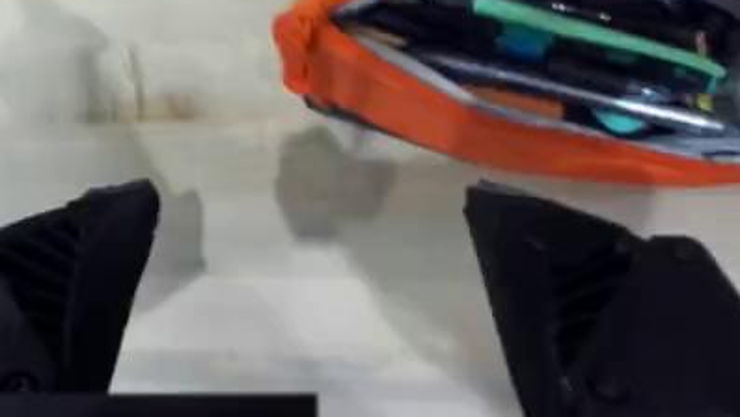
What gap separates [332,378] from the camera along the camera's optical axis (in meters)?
0.402

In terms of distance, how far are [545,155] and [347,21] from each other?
3.99 inches

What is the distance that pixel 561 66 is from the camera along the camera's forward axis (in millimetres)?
310

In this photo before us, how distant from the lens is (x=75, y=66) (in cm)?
39.7

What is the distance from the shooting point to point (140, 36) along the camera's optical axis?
15.30 inches

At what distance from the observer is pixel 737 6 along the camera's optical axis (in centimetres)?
28.9

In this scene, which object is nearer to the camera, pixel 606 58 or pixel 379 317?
pixel 606 58

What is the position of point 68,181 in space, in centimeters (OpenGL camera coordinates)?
(-18.8, 1.6, -41.0)

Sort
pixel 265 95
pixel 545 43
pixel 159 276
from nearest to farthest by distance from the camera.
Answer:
1. pixel 545 43
2. pixel 265 95
3. pixel 159 276

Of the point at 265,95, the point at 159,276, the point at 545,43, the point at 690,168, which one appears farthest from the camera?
the point at 159,276

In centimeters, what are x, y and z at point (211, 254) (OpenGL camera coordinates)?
(-9.5, -2.7, -40.2)

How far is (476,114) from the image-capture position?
294 millimetres

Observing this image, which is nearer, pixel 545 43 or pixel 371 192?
pixel 545 43

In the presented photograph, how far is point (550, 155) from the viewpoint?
294mm

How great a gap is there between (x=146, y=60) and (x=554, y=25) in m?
0.230

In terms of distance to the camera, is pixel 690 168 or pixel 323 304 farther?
pixel 323 304

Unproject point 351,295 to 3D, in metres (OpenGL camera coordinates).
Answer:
(-0.011, -0.049, -0.394)

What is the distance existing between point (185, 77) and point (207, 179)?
62 millimetres

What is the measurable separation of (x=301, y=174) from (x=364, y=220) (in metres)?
0.045

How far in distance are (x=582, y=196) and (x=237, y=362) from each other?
0.713 ft

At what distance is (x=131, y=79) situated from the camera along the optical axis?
0.393 metres

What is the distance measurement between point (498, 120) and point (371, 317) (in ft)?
0.502

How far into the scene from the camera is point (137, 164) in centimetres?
40.1
